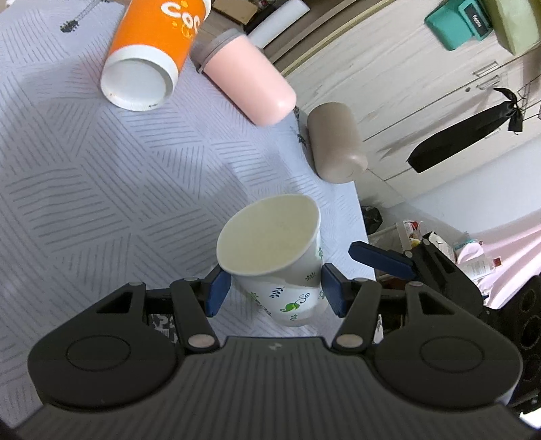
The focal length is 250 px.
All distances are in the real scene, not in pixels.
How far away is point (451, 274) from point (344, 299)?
13.0 cm

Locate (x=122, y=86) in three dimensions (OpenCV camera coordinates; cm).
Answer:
(-11.6, -9.5, 15.2)

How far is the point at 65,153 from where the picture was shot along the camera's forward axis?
0.126m

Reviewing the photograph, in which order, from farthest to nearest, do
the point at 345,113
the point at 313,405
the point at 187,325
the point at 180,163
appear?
1. the point at 345,113
2. the point at 180,163
3. the point at 187,325
4. the point at 313,405

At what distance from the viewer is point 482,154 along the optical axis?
98.0 centimetres

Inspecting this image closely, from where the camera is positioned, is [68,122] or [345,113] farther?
[345,113]

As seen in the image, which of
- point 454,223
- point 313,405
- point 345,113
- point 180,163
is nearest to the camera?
point 313,405

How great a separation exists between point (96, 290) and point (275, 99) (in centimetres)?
24.7

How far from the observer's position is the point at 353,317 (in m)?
0.070

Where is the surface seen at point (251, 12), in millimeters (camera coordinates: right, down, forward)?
(-59, -548, 543)

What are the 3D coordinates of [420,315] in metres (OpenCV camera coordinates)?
(0.046, 0.033, 0.064)

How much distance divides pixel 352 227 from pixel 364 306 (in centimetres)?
32.7

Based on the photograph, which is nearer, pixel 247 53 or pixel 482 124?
pixel 247 53

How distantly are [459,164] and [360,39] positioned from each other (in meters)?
0.986

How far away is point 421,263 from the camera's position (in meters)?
0.175

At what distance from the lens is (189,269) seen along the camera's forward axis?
0.569ft

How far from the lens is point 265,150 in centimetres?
29.7

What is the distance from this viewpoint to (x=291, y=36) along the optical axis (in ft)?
1.792

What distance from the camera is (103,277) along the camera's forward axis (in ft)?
0.409

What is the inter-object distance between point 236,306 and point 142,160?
0.136 metres

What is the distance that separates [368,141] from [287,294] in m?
0.833

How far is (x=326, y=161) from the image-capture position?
1.108 ft

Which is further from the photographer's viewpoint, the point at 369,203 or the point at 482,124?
the point at 369,203
